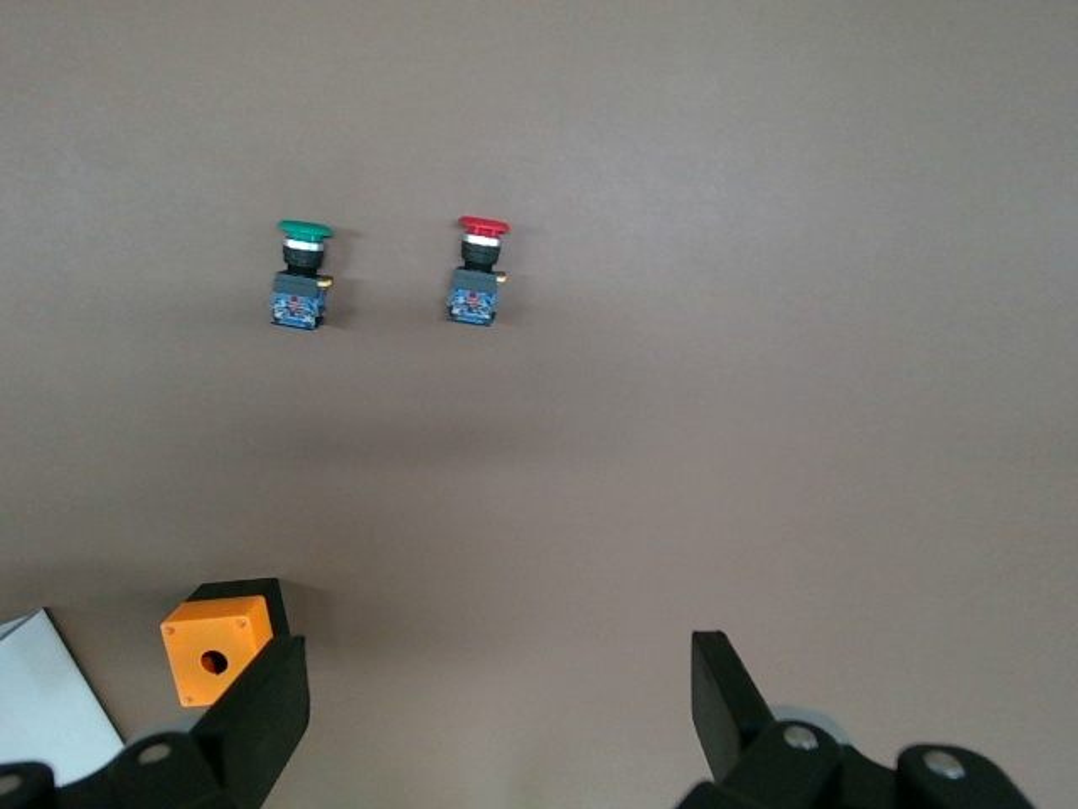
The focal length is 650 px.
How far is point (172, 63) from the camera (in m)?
0.47
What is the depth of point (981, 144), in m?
0.49
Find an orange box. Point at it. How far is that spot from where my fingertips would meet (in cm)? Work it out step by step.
Where the fingertips would meet: pixel (500, 644), depth ≈ 16.4 cm
Orange box: pixel (214, 636), depth ≈ 52.2 cm
Forward = object depth − fingertip depth = 52.2 − 16.4 = 35.8 cm
Right of the fingertips ≈ -25.4 cm
Down from the fingertips ≈ 12.5 cm
Distance = √(forward² + right² + down²) = √(35.8² + (-25.4)² + 12.5²) = 45.6 cm
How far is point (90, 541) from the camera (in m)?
0.57
